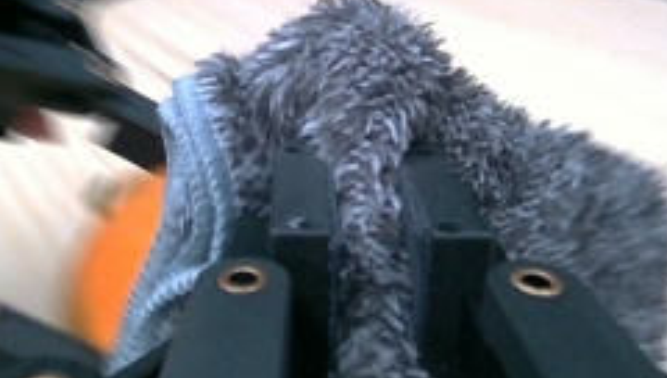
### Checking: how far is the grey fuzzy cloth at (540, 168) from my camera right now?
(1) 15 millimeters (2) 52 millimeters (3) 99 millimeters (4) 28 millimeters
(3)

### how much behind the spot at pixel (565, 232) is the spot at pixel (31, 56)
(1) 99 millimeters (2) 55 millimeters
(2)

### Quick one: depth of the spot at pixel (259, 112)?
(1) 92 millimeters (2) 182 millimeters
(1)

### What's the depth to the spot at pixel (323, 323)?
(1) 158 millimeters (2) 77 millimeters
(2)

